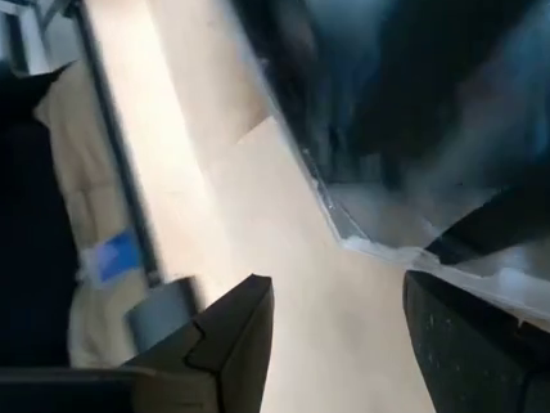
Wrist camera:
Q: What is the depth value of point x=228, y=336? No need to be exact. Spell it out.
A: sixty-eight millimetres
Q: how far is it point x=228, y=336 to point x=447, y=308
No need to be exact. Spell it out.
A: forty-three millimetres
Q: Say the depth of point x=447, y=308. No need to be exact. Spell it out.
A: eighty millimetres
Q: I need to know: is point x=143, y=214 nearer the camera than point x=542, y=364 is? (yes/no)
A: no
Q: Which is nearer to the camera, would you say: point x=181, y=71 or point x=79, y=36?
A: point x=181, y=71
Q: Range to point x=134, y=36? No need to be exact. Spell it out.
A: one hundred ninety-nine millimetres
